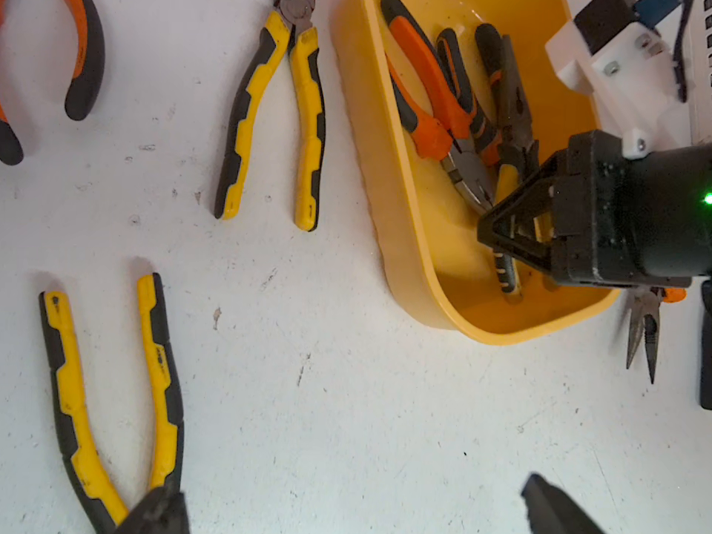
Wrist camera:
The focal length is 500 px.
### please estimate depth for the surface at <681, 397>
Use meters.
~0.426 m.

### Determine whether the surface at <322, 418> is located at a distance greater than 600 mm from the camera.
No.

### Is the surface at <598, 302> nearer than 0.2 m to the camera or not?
No.

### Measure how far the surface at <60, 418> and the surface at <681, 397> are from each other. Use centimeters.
~45.3 cm.

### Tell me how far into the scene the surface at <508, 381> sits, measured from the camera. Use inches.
~13.7 in.

